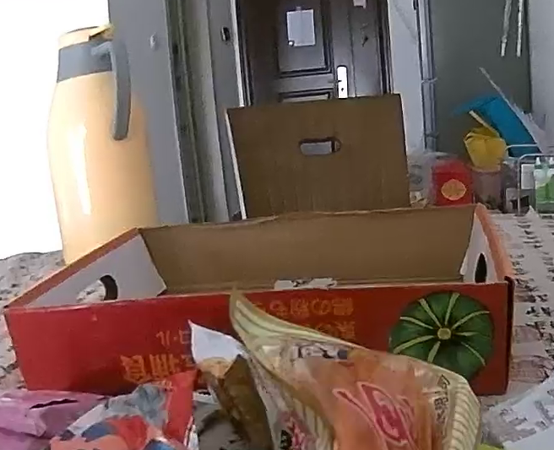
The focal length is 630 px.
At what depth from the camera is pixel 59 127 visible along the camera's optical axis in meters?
0.769

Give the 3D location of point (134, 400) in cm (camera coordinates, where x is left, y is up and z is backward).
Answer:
(6.8, -7.8, -27.9)

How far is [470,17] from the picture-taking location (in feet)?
9.802

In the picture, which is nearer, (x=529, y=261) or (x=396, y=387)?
(x=396, y=387)

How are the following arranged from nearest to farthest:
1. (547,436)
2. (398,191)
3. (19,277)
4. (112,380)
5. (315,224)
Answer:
1. (547,436)
2. (112,380)
3. (315,224)
4. (19,277)
5. (398,191)

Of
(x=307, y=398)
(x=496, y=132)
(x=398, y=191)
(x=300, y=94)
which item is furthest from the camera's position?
(x=300, y=94)

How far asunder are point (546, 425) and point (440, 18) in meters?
3.090

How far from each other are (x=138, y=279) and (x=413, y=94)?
177.80 inches

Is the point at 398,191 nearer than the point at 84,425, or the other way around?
the point at 84,425

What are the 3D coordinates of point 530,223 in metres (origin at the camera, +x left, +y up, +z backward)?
(-0.317, 0.011, -0.753)

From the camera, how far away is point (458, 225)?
531 mm

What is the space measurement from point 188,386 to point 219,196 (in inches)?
145.83

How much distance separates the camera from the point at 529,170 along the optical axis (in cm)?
202.2

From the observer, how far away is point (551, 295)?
0.482m

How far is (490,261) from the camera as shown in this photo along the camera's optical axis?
405 mm

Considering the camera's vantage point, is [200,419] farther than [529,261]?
No

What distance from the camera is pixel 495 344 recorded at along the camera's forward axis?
0.324 m

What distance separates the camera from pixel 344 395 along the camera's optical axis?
13.6 centimetres

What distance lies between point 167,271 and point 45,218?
9.022ft

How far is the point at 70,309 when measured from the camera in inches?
14.87

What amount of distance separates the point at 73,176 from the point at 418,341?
567mm

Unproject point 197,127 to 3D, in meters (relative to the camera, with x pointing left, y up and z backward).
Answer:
(0.518, 0.635, -4.018)

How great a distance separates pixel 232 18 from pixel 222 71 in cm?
67.2
